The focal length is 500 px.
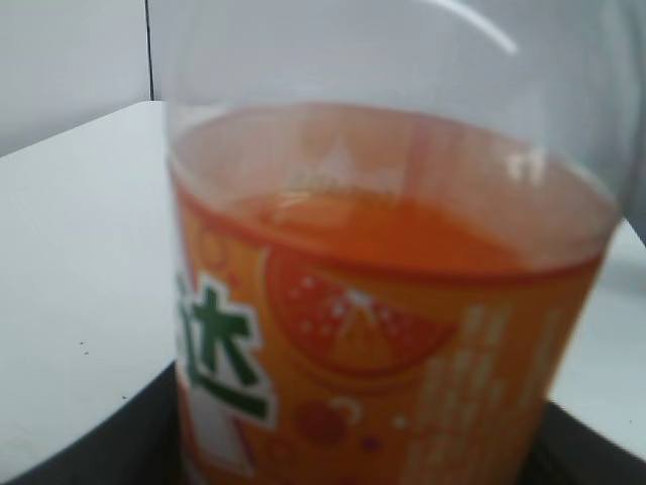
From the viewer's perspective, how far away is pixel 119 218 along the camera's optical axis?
0.361 meters

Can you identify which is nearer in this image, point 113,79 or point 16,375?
point 16,375

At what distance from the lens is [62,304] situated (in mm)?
268

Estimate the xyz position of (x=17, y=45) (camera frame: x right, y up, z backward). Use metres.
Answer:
(-0.295, 0.174, -0.483)

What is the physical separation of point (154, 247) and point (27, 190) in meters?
0.133

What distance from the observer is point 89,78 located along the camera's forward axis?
58.7 cm

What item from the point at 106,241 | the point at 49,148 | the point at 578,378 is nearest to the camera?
the point at 578,378

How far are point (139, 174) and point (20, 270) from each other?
168mm

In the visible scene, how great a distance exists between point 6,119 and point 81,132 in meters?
0.066

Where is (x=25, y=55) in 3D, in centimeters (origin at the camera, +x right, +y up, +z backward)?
(-29.3, 16.9, -49.4)

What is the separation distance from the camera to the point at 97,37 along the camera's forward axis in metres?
0.589

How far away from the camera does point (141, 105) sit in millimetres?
644

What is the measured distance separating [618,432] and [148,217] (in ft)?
1.037

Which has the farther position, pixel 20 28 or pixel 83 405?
pixel 20 28

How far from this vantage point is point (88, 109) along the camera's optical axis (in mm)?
598

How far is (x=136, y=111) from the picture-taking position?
0.629 metres

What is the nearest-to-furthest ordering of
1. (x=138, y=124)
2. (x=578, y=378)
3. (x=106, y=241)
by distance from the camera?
1. (x=578, y=378)
2. (x=106, y=241)
3. (x=138, y=124)

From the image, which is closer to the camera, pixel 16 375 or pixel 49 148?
pixel 16 375

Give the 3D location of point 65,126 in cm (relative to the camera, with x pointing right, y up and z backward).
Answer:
(-29.0, 11.1, -56.3)

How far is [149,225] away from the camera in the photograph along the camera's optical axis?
1.172 feet

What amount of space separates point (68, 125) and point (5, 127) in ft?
0.280

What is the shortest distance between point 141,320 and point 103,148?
286 mm

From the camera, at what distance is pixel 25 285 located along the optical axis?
0.280 m
